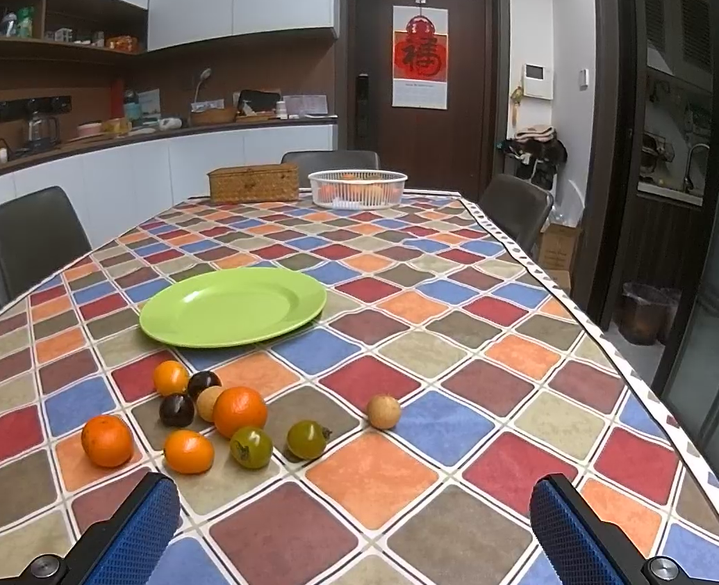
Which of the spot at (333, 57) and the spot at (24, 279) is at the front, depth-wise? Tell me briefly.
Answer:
Going with the spot at (24, 279).
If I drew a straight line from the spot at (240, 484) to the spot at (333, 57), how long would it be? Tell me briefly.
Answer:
They're about 240 centimeters apart.
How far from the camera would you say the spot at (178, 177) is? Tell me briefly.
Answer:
215 centimeters, roughly.
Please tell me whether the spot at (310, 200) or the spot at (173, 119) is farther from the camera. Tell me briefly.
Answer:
I think the spot at (173, 119).
